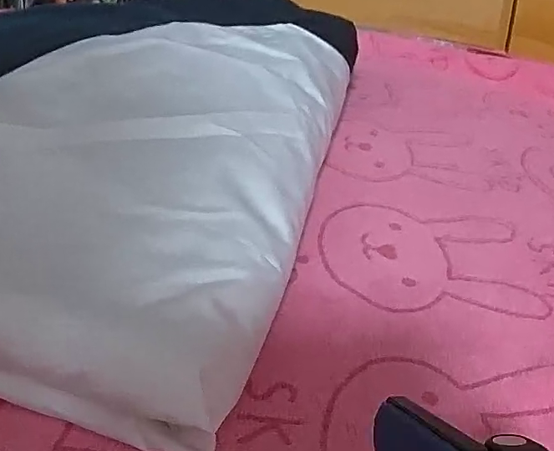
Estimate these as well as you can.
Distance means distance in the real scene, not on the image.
Q: Between the spot at (351,336) and the spot at (1,440), what's the distance?
A: 12.3 centimetres
Q: Out of the spot at (1,440) and the spot at (432,304), which is closer in?
A: the spot at (1,440)
Q: How far does the camera sit from the spot at (181,106)?
A: 26.4 centimetres
Q: How far off is the spot at (210,315) from the spot at (82,130)?
A: 11.2 centimetres
Q: Which one is closer up, the spot at (82,130) or the spot at (210,315)?
A: the spot at (210,315)
